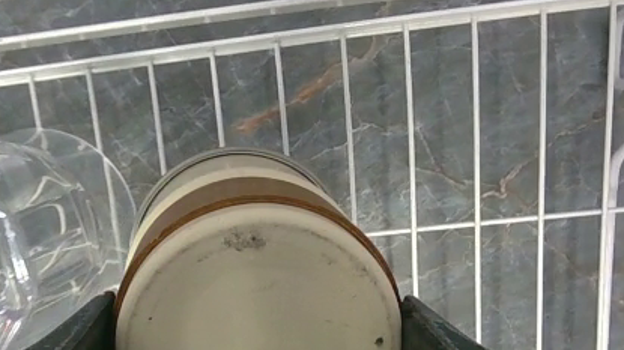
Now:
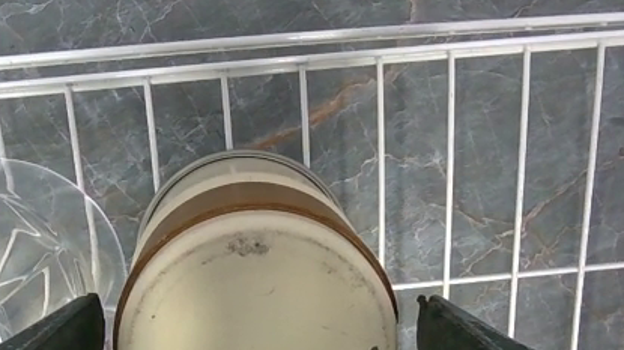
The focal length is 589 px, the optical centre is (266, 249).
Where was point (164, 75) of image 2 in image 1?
[164, 56]
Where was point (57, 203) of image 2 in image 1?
[82, 163]
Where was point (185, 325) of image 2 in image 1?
moved
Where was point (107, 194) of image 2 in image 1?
[131, 165]
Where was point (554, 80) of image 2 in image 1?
[523, 51]
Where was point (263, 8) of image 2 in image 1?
[257, 1]
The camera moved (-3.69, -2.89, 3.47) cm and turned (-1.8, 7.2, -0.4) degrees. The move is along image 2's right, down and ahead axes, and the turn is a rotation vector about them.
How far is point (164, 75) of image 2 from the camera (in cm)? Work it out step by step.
In image 1: (164, 56)
Lens distortion: small
With the camera's turn undone = (164, 56) rotated by (1.8, -7.2, 0.4) degrees = (86, 28)
Disparity in x = 86 - 164 = -78 px
Pixels from centre = 86 - 266 = -180 px
Depth = (focal length · move right - pixels from centre · move ahead) / disparity = (589 · (-3.69) - (-180) · 3.47) / (-78) = (-2173.41 - (-624.6)) / (-78) = -1548.81 / (-78) = 19.9 cm
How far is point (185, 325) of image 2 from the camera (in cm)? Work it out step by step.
In image 1: it moved, so can't triangulate
Depth ≈ 13.0 cm
